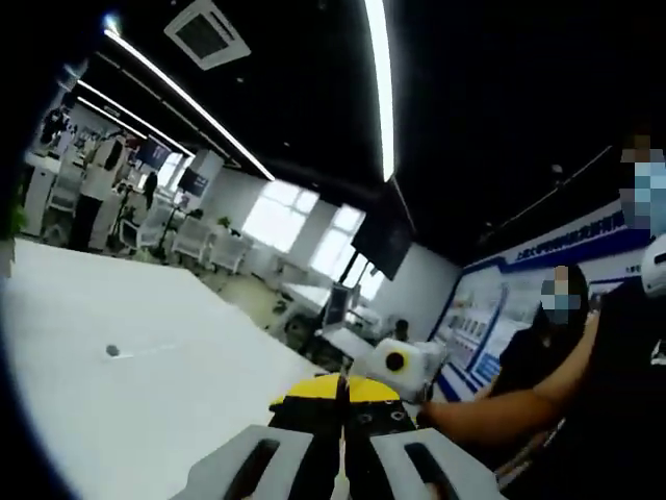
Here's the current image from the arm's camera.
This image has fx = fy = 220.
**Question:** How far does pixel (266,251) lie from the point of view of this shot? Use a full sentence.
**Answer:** The distance from the camera to pixel (266,251) comes out to 4.89 meters.

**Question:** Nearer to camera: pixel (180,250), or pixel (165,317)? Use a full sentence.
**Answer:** Between pixel (180,250) and pixel (165,317), the one more in the foreground is pixel (165,317).

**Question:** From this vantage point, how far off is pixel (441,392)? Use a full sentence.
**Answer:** The distance from the camera to pixel (441,392) comes out to 2.17 meters.

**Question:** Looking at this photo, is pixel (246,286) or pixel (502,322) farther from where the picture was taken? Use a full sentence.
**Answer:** In terms of distance to the camera, between pixel (246,286) and pixel (502,322) the larger belongs to pixel (246,286).

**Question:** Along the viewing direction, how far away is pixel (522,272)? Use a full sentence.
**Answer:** Seen from the camera, pixel (522,272) lies at a depth of 1.83 meters.

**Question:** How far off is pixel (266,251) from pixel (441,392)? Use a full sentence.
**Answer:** The segment joining pixel (441,392) and pixel (266,251) has a length of 4.45 meters.

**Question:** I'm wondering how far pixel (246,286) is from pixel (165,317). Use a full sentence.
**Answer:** Going straight from pixel (165,317) to pixel (246,286) covers 3.54 meters.

